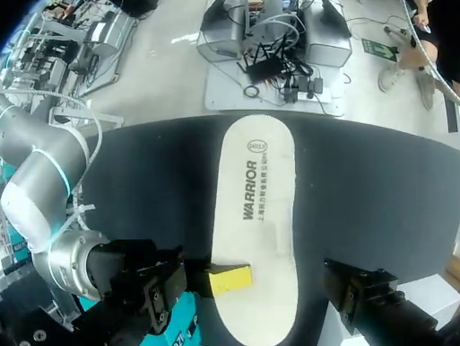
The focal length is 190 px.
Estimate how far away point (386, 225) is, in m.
0.335
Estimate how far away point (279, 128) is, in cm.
15.9
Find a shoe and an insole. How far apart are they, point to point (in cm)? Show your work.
Shoe: at (391, 73), depth ~ 78.4 cm
Insole: at (256, 185), depth ~ 16.2 cm
Difference across the image ~ 119.0 cm
Depth difference = 78.4 - 16.2 = 62.2 cm
Distance = sqrt(difference across the image**2 + depth difference**2) = sqrt(119.0**2 + 62.2**2) = 134.3 cm
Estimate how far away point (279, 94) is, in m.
0.901
